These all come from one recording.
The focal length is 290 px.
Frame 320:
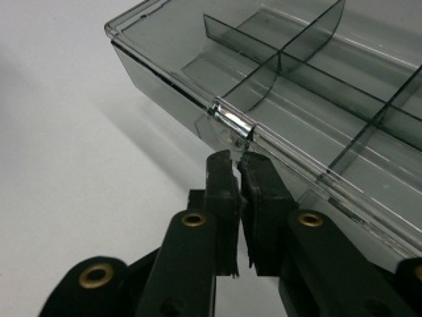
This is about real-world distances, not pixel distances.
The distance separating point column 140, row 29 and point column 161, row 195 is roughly 8.9 cm.
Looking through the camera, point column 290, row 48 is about 15.6 cm away.
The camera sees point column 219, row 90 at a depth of 17.7 cm.
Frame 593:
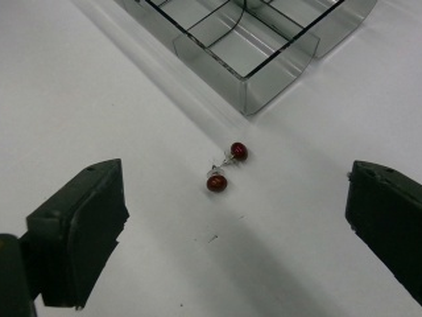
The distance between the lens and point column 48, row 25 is 22.7 cm.
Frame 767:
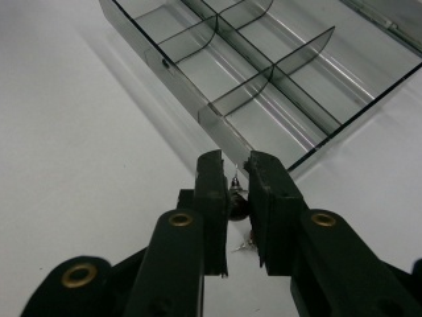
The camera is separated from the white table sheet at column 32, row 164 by 17.9 cm.
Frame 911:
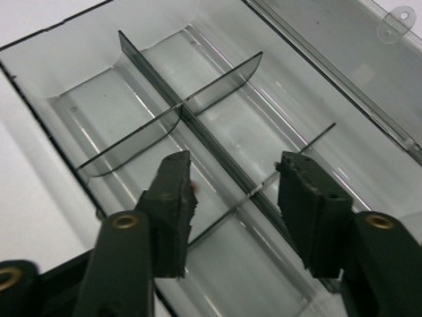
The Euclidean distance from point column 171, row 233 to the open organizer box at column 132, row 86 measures 13.1 cm.
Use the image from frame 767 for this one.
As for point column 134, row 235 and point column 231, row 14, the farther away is point column 231, row 14.
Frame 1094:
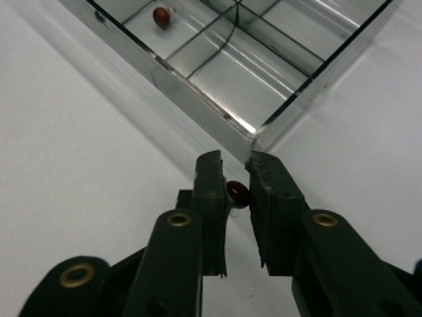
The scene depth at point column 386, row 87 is 15.9 cm.
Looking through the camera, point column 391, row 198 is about 13.8 cm away.
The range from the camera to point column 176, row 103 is 14.7 cm.
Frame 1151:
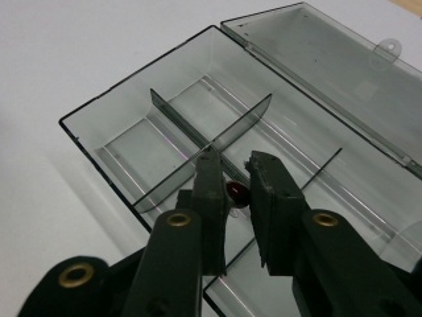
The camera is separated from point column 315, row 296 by 6.6 cm.
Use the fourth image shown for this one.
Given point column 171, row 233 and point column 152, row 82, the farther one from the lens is point column 152, row 82.
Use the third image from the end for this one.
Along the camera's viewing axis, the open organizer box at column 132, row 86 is 17.9 cm out.
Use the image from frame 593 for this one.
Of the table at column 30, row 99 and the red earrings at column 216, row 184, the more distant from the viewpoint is the table.
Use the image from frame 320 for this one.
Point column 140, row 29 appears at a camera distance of 15.3 cm.
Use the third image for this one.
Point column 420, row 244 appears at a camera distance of 16.3 cm.
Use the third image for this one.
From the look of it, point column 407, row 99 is 20.7 cm from the camera.
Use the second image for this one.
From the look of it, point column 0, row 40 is 22.6 cm from the camera.
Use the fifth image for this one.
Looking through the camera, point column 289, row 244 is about 7.7 cm away.
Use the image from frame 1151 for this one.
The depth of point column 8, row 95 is 22.5 cm.
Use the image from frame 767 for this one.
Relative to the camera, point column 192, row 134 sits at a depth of 19.1 cm.
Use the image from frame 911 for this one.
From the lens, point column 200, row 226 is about 15.1 cm away.
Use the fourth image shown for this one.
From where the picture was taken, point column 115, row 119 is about 17.0 cm away.
